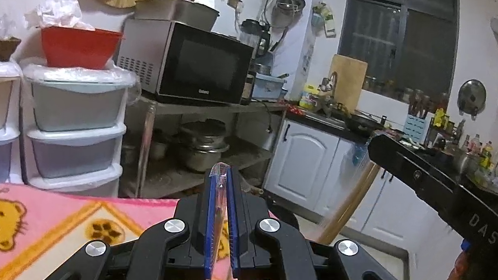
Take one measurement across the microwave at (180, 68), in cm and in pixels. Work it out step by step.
Real span ≈ 27.4 cm
Endpoints: (173, 101), (191, 26)
Apparent span = √((191 - 173)² + (101 - 26)²) = 77 px
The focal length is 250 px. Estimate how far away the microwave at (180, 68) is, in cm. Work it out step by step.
Depth = focal length × real span / apparent span = 250 × 27.4 / 77 = 89.0 cm
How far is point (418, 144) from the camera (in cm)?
151.4
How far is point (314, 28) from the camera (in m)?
2.024
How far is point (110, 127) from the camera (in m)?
0.748
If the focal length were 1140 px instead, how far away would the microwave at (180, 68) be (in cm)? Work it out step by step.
Depth = focal length × real span / apparent span = 1140 × 27.4 / 77 = 405.7 cm
